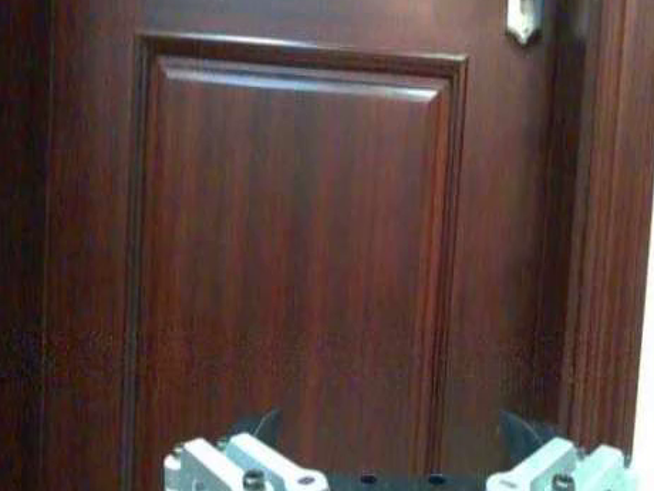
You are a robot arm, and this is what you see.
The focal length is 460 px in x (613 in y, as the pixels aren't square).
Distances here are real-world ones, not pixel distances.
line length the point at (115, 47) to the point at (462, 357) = 57.0 cm
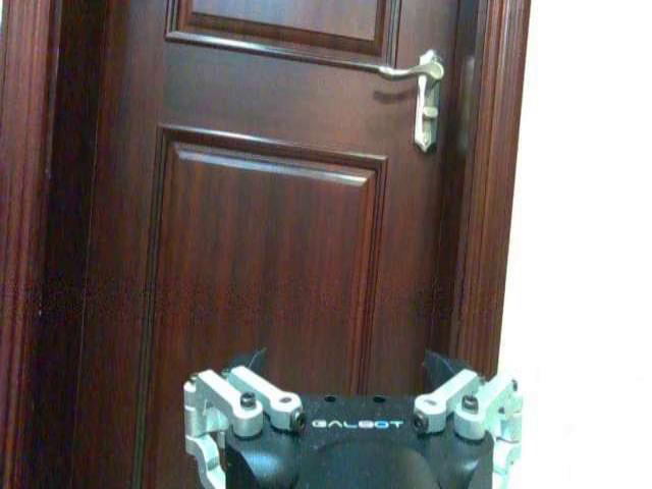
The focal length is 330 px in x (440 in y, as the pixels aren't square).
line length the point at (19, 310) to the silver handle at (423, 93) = 74.7 cm
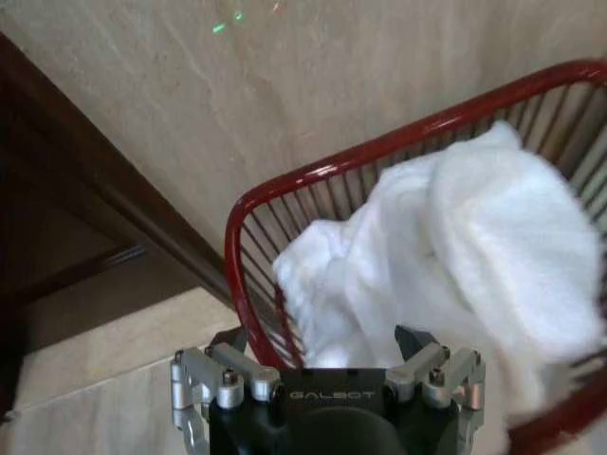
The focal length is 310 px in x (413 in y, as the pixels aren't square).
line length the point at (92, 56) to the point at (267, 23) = 13.9 cm
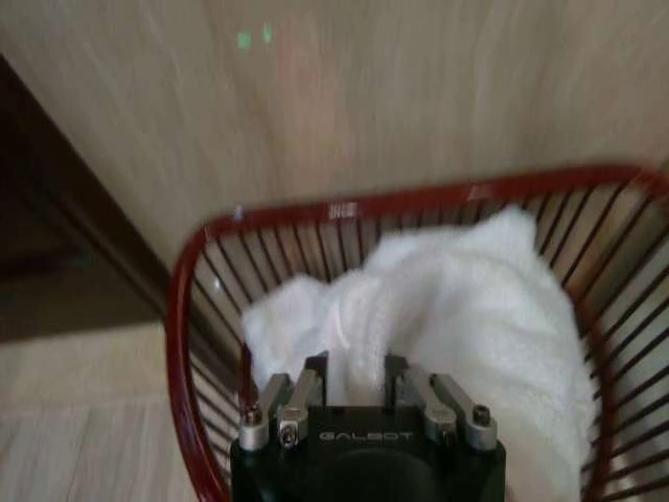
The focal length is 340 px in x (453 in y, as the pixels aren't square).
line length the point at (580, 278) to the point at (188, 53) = 40.2 cm
